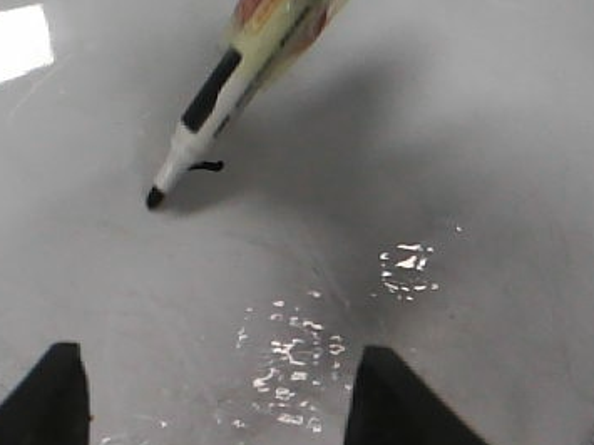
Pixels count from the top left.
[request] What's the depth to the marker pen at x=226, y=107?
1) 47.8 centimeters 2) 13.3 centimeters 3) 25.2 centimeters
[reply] 3)
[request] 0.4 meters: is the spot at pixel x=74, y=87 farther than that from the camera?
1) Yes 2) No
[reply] 2)
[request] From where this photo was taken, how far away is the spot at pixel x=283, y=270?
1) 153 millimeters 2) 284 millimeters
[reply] 2)
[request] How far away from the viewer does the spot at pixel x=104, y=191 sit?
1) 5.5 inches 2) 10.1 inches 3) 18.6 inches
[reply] 2)
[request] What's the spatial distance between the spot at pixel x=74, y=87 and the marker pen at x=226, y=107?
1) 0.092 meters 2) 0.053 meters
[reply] 2)
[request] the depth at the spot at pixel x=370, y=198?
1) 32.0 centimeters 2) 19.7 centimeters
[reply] 1)
